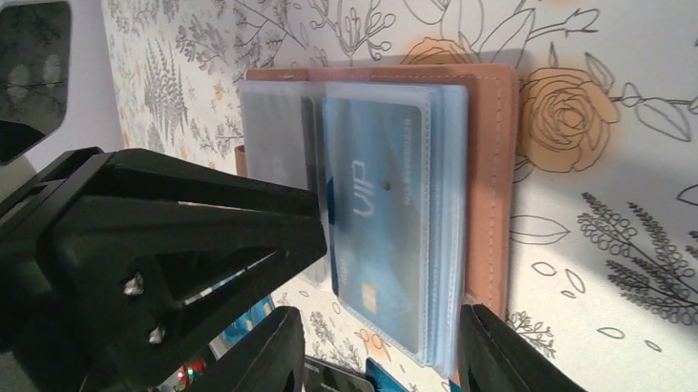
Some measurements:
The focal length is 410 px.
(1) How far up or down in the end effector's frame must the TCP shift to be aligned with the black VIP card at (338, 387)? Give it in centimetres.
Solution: 11.9 centimetres down
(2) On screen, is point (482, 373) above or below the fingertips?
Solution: below
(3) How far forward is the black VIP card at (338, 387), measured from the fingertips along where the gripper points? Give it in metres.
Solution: approximately 0.076 metres
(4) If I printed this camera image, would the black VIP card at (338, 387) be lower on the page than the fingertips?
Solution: yes
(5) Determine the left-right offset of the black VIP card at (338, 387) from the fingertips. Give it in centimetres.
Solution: 2.5 centimetres to the left
